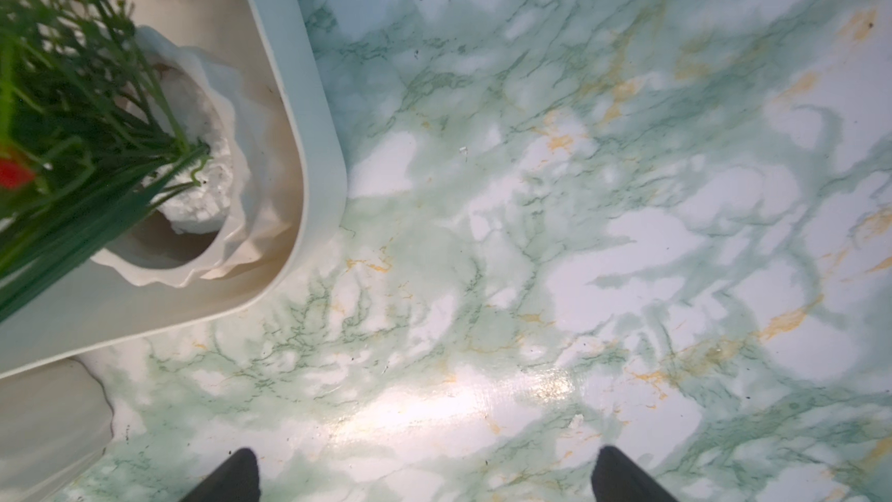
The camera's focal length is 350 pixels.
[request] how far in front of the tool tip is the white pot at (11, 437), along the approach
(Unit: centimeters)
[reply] about 7.0 centimeters
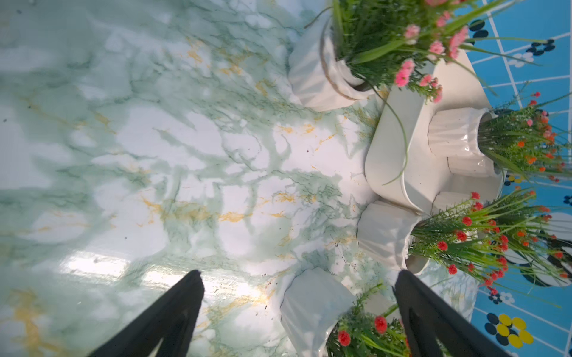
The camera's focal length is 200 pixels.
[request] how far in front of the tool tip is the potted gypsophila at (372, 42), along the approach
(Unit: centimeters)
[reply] about 11.6 centimeters
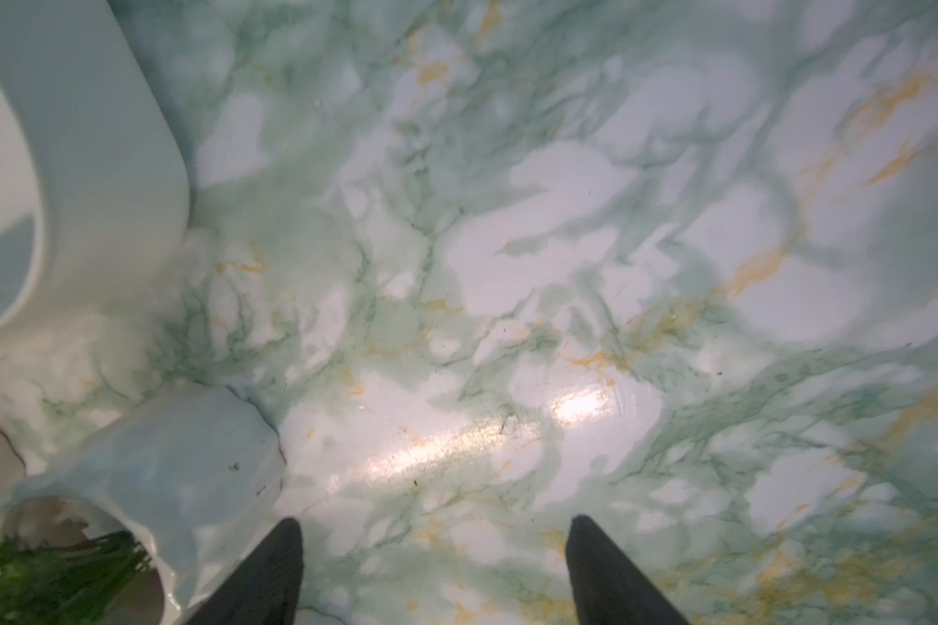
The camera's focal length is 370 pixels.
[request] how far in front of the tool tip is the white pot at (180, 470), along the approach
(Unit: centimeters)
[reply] about 5.4 centimeters
